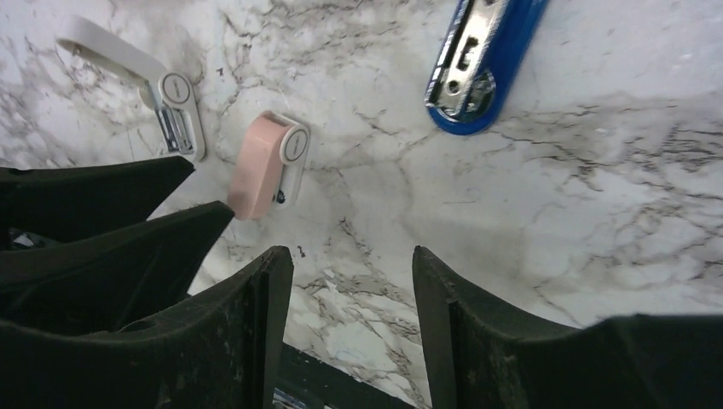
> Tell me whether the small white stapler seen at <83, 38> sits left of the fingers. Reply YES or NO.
YES.
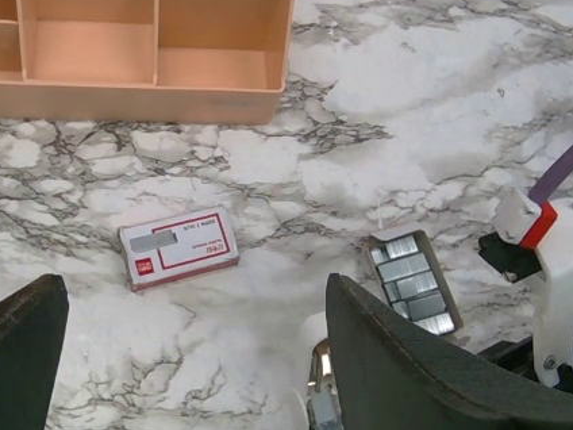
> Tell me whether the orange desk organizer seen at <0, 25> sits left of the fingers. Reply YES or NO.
YES.
